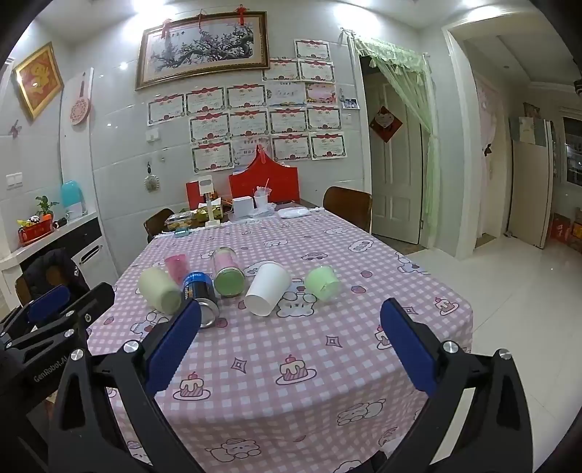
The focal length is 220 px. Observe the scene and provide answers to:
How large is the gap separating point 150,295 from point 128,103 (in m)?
1.53

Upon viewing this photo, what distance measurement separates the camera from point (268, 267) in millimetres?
424

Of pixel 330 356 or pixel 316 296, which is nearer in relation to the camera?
pixel 330 356

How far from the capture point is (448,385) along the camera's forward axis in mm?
46

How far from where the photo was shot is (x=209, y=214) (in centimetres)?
100.2

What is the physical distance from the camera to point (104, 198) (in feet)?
3.99

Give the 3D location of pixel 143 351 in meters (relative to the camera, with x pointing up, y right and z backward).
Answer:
(-0.044, -0.056, -0.064)

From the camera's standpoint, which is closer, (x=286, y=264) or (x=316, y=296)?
(x=316, y=296)

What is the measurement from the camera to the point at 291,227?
2.882 feet

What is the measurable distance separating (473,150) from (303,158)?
5.410ft

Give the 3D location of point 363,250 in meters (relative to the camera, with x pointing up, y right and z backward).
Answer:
(-0.038, 0.209, -0.612)

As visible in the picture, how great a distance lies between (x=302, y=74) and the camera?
132.7 cm

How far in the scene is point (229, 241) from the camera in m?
0.79

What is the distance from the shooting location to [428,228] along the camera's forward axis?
2.11 m

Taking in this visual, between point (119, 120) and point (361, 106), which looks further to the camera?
point (361, 106)

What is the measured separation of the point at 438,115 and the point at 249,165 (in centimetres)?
195.0

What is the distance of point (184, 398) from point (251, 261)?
1.387 feet

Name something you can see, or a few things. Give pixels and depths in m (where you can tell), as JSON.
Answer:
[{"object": "pink cup", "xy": [175, 267], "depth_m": 0.488}, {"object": "white cup", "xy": [267, 289], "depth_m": 0.383}, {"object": "blue can", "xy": [199, 297]}, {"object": "desk", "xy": [291, 400], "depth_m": 0.220}, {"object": "light green cup", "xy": [322, 283], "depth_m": 0.391}, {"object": "pale green cup", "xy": [159, 290], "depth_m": 0.370}]
